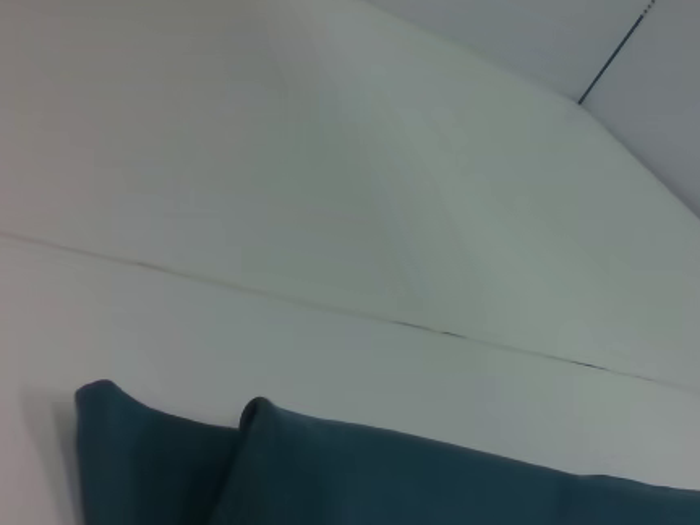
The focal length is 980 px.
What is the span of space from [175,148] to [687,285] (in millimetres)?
509

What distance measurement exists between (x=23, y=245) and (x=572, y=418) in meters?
0.290

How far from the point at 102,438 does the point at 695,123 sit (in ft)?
3.214

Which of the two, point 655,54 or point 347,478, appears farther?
point 655,54

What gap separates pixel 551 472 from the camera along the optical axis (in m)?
0.432

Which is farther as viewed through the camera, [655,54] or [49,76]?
[655,54]

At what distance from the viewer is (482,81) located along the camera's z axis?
1048 millimetres

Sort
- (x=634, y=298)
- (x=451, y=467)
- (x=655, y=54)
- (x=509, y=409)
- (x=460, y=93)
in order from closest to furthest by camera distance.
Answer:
(x=451, y=467)
(x=509, y=409)
(x=634, y=298)
(x=460, y=93)
(x=655, y=54)

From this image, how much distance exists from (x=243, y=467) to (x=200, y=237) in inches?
7.15

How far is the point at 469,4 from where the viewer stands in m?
1.098

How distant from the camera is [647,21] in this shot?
3.952 feet

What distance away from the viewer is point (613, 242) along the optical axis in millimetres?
828

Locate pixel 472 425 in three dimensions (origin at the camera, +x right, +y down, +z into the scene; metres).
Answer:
(0.056, 0.075, 0.451)

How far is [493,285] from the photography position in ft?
1.987

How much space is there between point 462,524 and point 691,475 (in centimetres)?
22.8

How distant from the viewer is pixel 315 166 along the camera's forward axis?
605mm

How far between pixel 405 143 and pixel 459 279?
188mm

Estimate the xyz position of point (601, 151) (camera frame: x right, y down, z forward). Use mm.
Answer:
(281, -124, 1103)

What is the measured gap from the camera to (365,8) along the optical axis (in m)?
1.023

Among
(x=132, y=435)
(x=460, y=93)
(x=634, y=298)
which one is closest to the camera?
(x=132, y=435)

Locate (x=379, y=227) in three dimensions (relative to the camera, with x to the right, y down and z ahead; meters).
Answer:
(0.018, -0.021, 0.582)

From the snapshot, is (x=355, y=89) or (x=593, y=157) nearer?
(x=355, y=89)

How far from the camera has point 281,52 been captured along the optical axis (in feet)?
2.475
